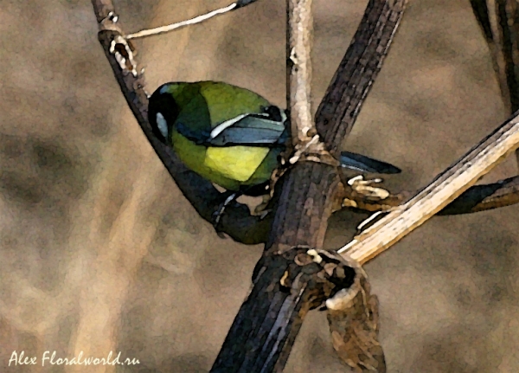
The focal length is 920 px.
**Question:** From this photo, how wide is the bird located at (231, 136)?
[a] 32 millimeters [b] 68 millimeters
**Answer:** b

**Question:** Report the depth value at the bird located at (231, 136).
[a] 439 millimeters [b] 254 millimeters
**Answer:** a

